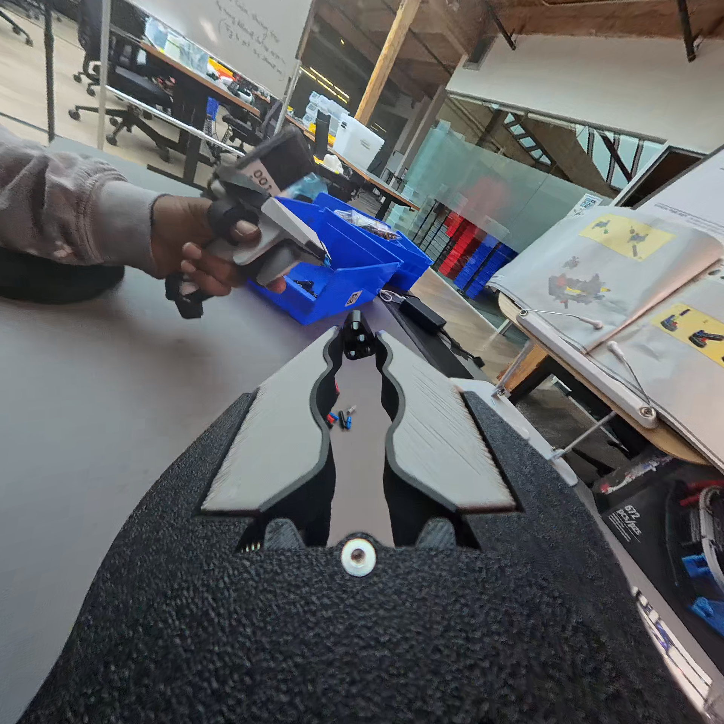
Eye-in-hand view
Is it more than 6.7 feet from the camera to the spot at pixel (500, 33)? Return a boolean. True
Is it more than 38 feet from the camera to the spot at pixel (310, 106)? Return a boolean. False
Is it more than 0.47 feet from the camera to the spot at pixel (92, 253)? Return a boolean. True
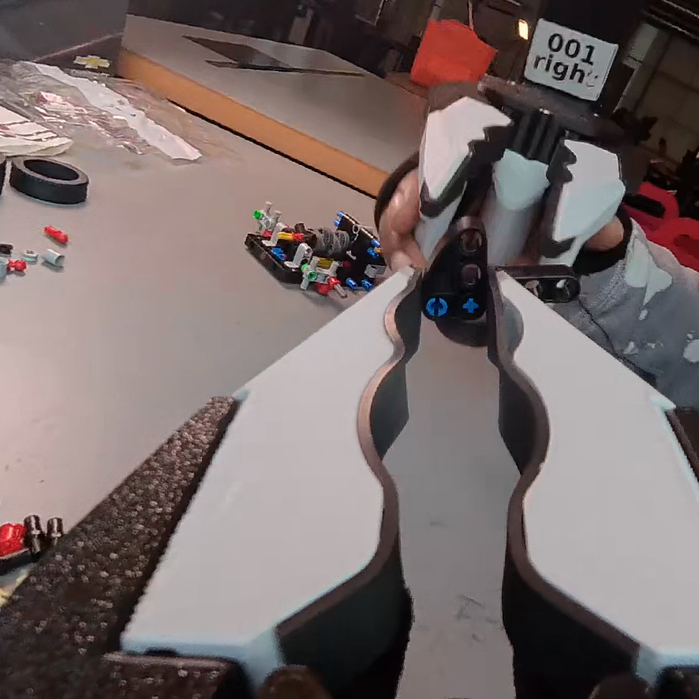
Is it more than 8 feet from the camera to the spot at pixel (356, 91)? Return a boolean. False
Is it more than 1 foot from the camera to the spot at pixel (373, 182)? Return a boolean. True
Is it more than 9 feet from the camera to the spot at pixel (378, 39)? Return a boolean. True
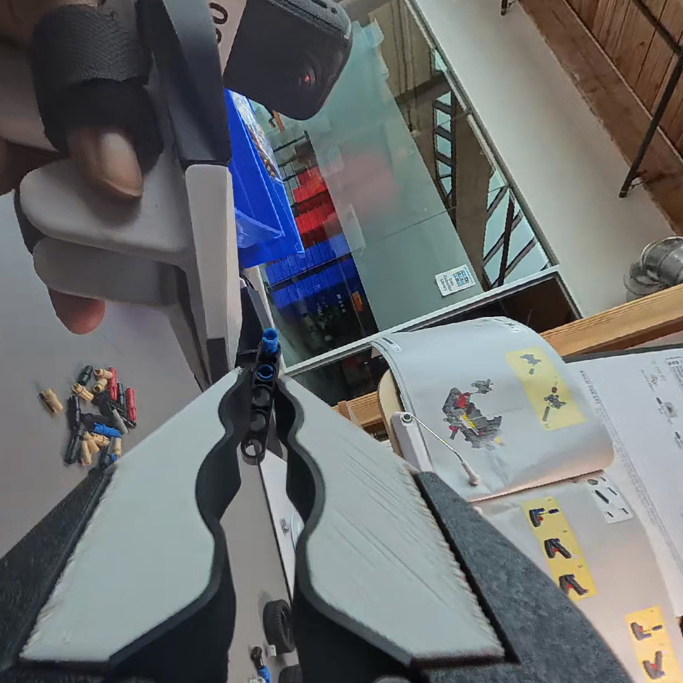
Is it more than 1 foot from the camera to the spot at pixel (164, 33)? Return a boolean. False
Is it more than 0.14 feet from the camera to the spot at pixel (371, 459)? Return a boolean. True
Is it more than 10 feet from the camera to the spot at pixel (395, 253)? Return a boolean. True
